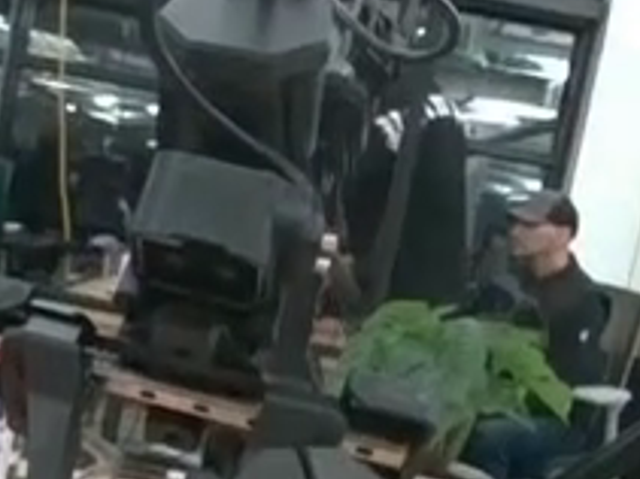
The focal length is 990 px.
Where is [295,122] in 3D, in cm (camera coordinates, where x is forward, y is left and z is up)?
(36.0, 1.0, 4.1)

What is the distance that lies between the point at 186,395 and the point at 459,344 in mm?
520

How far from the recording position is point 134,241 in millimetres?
315

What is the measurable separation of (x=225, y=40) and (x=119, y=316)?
0.336 ft

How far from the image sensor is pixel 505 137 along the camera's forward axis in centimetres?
456.3

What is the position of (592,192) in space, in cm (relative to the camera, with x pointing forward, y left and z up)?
(422.6, -111.3, 18.4)

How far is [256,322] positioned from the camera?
1.143 feet

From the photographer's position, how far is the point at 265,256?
0.312 meters

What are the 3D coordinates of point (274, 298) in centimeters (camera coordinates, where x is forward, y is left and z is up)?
(34.3, 1.7, -2.1)

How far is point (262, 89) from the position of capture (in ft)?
1.131

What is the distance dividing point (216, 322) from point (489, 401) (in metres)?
0.542

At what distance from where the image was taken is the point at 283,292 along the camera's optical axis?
1.128ft

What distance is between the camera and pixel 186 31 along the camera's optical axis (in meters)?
0.339

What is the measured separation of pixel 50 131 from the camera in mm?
4322

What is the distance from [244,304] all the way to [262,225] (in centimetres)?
3.7

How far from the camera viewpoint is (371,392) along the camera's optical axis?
339mm
